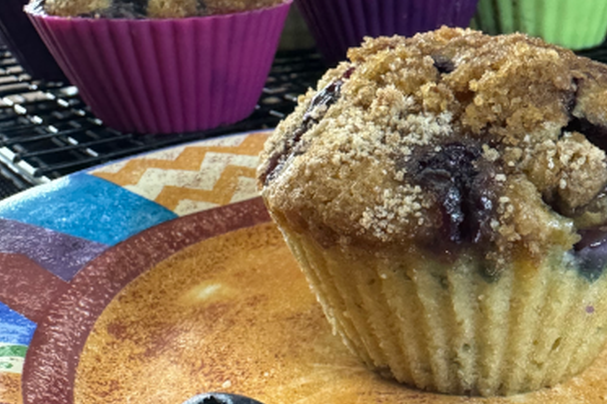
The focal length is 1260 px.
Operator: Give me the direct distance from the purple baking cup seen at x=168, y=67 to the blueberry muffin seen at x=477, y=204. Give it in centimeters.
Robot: Roughly 15cm in a straight line.
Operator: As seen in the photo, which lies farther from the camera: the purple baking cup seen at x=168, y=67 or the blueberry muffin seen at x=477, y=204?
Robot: I'd go with the purple baking cup.
